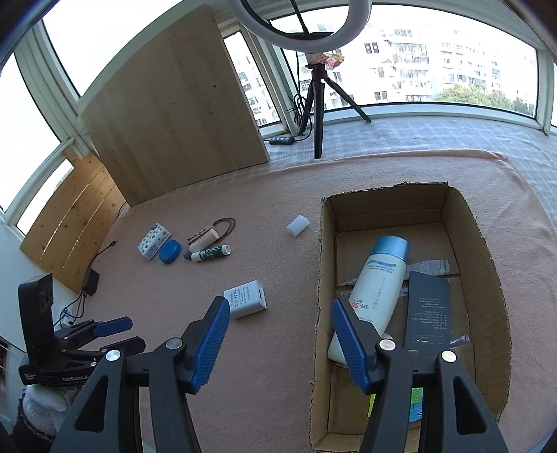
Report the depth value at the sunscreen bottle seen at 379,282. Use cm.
18.7 centimetres

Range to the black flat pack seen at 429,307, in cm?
17.6 centimetres

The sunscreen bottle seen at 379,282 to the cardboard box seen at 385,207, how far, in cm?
10.1 centimetres

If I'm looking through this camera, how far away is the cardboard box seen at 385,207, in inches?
9.6 inches

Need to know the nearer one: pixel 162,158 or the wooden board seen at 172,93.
the wooden board seen at 172,93

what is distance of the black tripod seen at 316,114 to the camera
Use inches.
15.3 inches

